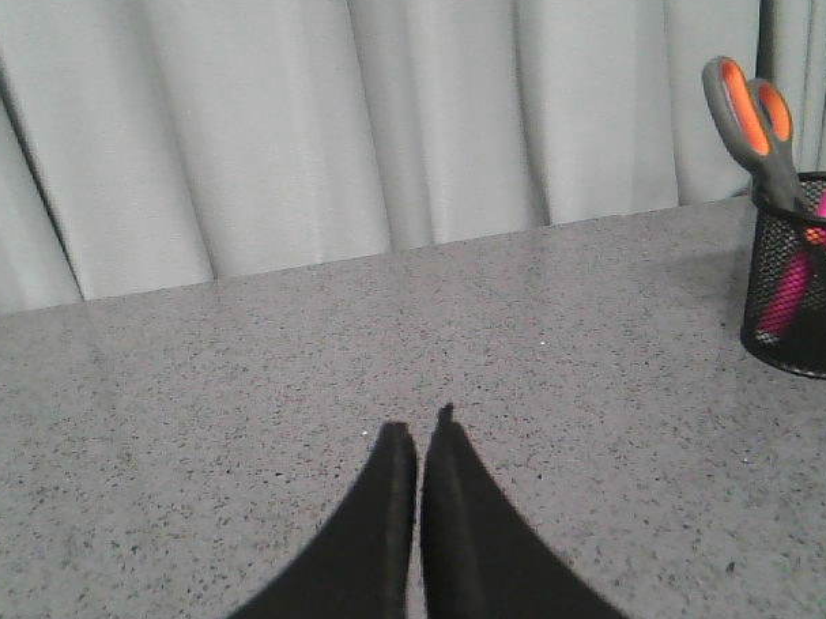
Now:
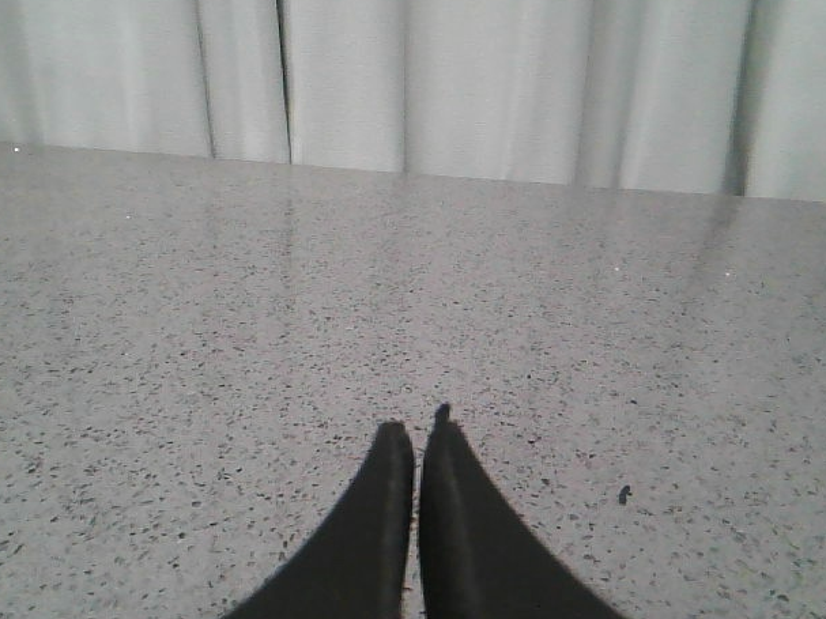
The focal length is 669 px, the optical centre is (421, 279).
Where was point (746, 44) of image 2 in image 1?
[516, 84]
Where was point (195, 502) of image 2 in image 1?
out of view
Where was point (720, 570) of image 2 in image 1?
out of view
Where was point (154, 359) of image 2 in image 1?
out of view
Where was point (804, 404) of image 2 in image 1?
[626, 509]
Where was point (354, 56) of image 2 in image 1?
[123, 178]
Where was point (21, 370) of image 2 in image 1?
out of view
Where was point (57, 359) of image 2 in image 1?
out of view
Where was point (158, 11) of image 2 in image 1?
out of view
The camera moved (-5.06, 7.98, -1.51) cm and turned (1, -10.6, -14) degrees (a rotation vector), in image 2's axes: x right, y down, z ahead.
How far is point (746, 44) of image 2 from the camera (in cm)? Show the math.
Same point in image 1: (516, 84)
Lens distortion: small
With the camera's turn undone = (516, 84) rotated by (-1, 10.6, 14) degrees = (691, 132)
Shift in y = 132 - 44 = 88 px
Pixels from centre = 132 - 279 = -147 px
Depth = (focal length * move down - pixels from centre * move ahead) / shift = (669 * 7.98 - (-147) * (-1.51)) / 88 = (5338.62 - 221.97) / 88 = 5116.65 / 88 = 58.1 cm
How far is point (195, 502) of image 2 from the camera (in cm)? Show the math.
Same point in image 1: out of view, so can't triangulate
Estimated depth: about 22.3 cm
